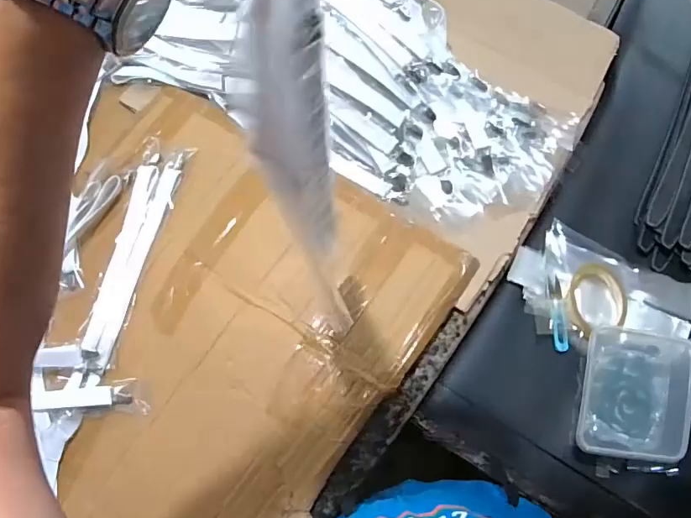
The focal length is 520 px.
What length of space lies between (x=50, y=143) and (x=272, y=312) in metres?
0.498

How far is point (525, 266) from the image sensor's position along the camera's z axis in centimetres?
68.5

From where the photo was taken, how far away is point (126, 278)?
696mm

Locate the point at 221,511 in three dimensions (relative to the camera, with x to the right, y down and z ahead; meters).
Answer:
(-0.151, 0.313, 0.574)

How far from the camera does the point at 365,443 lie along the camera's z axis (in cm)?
61.1

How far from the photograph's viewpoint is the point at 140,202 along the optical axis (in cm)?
73.4

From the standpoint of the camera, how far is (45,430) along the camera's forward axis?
613 millimetres

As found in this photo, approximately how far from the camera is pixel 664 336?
61.8cm

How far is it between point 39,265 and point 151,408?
19.00 inches

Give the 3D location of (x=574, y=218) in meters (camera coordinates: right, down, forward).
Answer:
(0.332, -0.062, 0.696)

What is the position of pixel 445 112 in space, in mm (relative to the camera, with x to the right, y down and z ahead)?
(142, -208, 703)

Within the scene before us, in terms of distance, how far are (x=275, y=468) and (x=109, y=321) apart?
31.5 centimetres

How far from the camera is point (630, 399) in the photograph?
0.580m

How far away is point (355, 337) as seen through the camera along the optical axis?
639 mm

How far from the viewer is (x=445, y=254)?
0.664 meters

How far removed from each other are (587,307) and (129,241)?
2.181 ft
